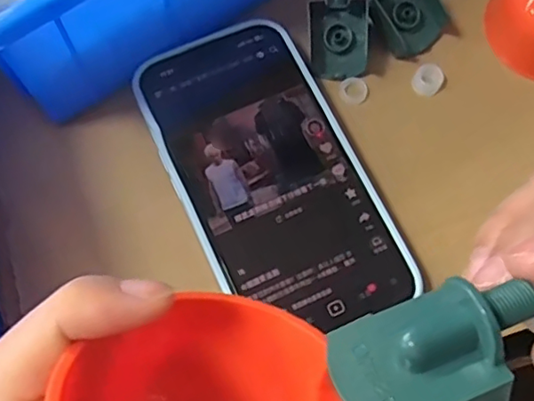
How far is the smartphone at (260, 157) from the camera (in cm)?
24.9
